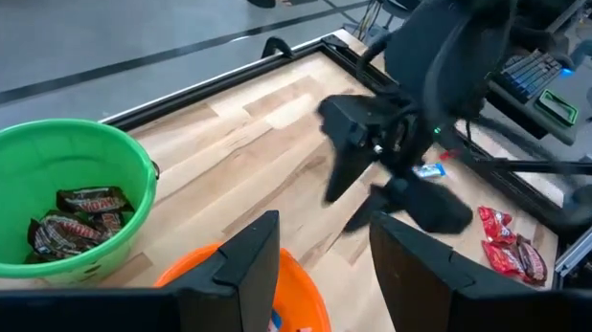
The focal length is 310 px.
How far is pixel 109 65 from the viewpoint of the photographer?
68.28 inches

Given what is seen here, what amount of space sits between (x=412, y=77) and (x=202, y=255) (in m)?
0.231

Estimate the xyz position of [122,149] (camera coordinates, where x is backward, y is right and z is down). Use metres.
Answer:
(-0.345, -0.194, -0.018)

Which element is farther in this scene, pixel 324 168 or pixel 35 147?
pixel 324 168

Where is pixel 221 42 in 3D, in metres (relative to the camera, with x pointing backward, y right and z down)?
(-2.190, -0.522, -0.869)

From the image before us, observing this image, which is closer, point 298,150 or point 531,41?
point 531,41

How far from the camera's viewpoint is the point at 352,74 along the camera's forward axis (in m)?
0.816

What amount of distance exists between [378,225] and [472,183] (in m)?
0.714

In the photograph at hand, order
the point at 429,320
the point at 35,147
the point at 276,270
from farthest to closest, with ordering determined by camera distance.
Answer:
the point at 35,147 > the point at 276,270 > the point at 429,320

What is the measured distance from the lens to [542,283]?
22.47 inches

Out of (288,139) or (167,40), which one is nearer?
(288,139)

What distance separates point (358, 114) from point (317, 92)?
0.492 meters

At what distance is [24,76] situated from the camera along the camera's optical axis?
1.517 metres

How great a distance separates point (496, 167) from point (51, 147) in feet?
2.692

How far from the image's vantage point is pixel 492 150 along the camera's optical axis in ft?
2.631

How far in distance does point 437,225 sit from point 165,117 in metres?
0.476

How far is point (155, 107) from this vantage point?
0.532 metres

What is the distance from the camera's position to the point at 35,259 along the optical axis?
1.075ft

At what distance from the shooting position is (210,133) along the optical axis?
1.817 ft

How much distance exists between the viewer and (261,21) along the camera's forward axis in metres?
2.535

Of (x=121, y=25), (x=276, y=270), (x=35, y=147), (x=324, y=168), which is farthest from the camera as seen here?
(x=121, y=25)

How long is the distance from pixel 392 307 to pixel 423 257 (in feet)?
0.080

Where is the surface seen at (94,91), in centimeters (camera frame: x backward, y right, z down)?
(-159.0, -103.6, -38.4)
